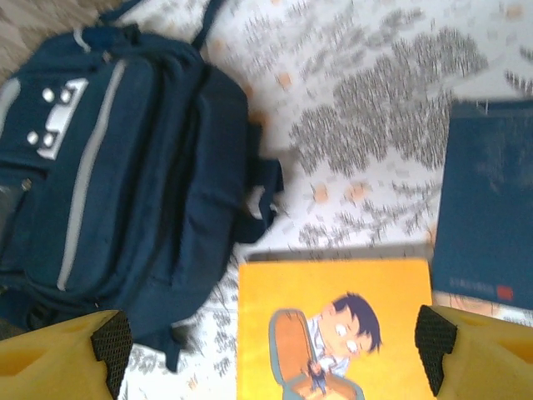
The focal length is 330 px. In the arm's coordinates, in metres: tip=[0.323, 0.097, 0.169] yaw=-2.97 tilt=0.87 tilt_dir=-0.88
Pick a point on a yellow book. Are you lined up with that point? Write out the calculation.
Yellow book: pixel (332, 292)
Spot straight below the gripper: (380, 306)
Gap right in the image ≈ -0.031 m
Gap up in the image ≈ 0.009 m
Image right, in the arm's axes = (cos(yaw), sin(yaw)) = (cos(-2.97), sin(-2.97)) = (-0.985, -0.171)
Image up, in the arm's axes = (-sin(yaw), cos(yaw)) = (0.171, -0.985)
Move = gap right × image right + gap up × image up = -0.031 × (-0.985, -0.171) + 0.009 × (0.171, -0.985) = (0.032, -0.004) m
Goal = tip + move = (0.323, 0.097) + (0.032, -0.004) = (0.355, 0.093) m
Distance to move = √(0.032² + (-0.004)²) = 0.032 m
Lined up (within 0.02 m)? 0.032 ≥ 0.02, so no
